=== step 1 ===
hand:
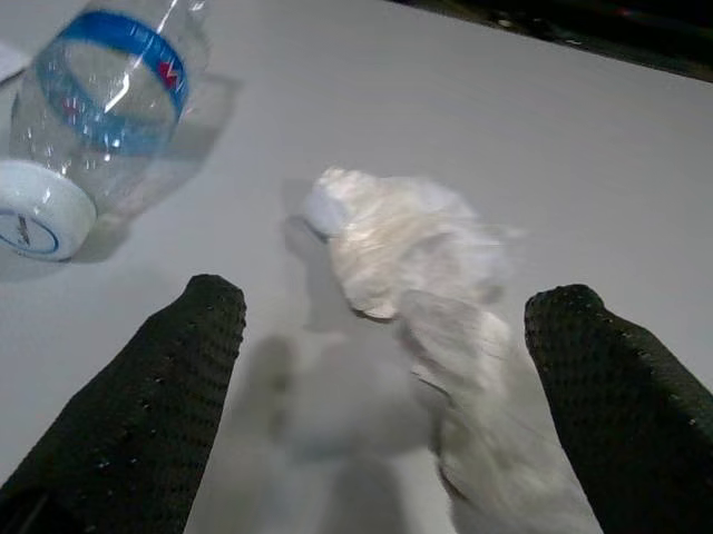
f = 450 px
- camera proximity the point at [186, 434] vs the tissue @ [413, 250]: the point at [186, 434]
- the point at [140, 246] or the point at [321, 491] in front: the point at [321, 491]
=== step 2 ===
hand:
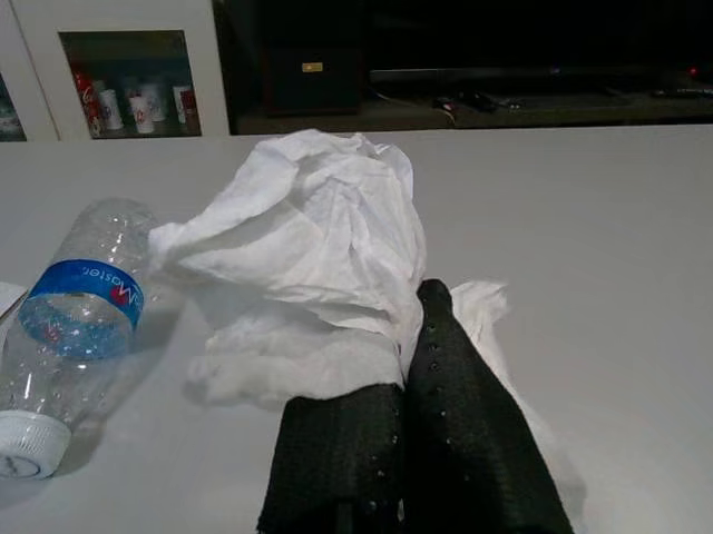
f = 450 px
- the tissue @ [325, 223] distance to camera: 3.4 inches
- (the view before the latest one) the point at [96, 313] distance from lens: 6.5 inches
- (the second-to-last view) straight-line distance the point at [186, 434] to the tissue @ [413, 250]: 4.6 inches
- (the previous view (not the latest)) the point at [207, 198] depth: 8.2 inches
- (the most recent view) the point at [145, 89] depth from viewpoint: 40.7 inches
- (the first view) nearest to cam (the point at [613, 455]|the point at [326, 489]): the point at [613, 455]
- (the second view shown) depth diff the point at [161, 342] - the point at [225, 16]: -28.5 inches
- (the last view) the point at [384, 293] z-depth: 2.9 inches
